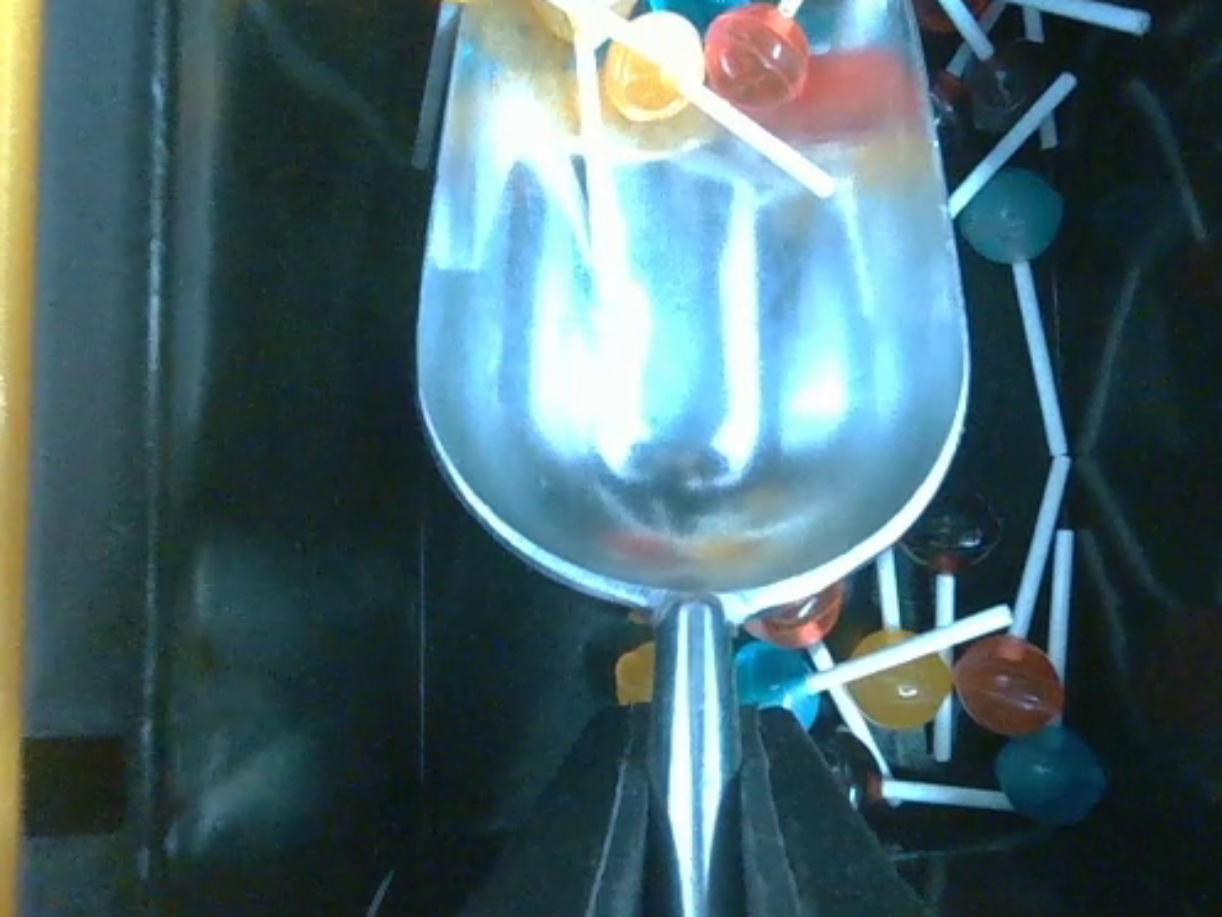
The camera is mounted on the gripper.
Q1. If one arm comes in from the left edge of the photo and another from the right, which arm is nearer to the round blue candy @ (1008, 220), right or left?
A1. Right.

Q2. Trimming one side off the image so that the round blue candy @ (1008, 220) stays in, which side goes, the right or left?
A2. Left.

